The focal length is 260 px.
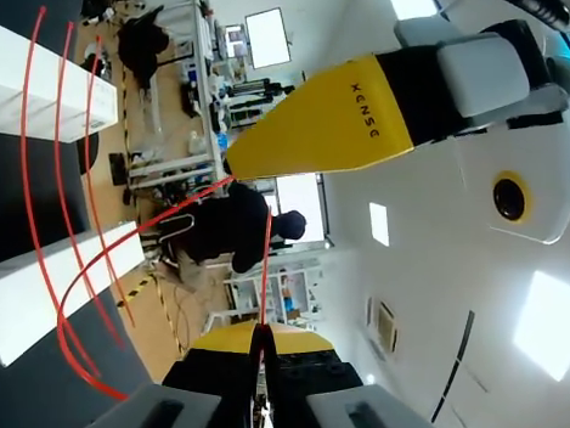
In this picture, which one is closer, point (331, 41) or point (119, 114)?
point (119, 114)

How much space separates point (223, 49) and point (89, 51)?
1214mm

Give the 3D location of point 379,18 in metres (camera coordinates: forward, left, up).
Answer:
(2.210, -1.173, 2.264)

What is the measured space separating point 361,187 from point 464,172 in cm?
243.4

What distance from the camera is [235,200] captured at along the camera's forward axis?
1584 mm

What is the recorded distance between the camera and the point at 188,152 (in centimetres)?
333.6

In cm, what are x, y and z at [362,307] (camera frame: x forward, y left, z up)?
(466.8, -155.7, -181.9)

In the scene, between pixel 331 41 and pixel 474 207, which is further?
pixel 331 41

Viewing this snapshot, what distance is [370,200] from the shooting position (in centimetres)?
389.0

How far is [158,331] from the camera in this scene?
1749 millimetres

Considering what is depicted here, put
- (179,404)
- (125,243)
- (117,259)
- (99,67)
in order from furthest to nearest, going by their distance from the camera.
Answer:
(99,67) > (125,243) > (117,259) > (179,404)

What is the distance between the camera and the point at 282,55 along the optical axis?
198.4 cm

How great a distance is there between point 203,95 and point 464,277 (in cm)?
257.4

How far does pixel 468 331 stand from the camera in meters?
1.68

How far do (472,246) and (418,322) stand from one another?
139.2 cm

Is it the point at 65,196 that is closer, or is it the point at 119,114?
the point at 65,196

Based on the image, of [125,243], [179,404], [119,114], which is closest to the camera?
[179,404]

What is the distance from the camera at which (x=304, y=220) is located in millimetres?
1609

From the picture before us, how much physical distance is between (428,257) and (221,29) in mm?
3060

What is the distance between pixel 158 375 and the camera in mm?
1533

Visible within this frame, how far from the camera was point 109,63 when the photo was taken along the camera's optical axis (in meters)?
1.39

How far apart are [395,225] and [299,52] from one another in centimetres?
370.8

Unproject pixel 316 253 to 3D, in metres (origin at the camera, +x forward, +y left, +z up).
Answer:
(4.854, -0.609, -0.753)
